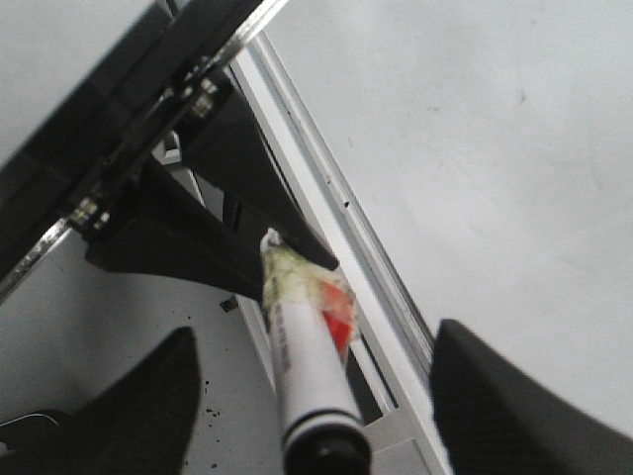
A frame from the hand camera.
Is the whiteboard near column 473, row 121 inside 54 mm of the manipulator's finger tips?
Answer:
No
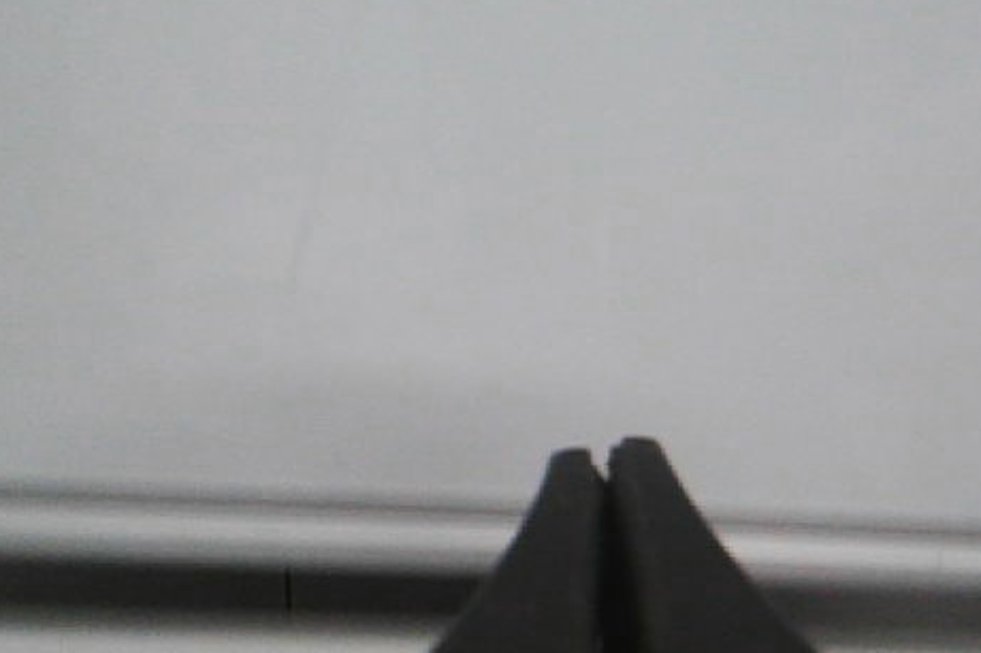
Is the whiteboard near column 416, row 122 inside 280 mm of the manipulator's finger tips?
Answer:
Yes
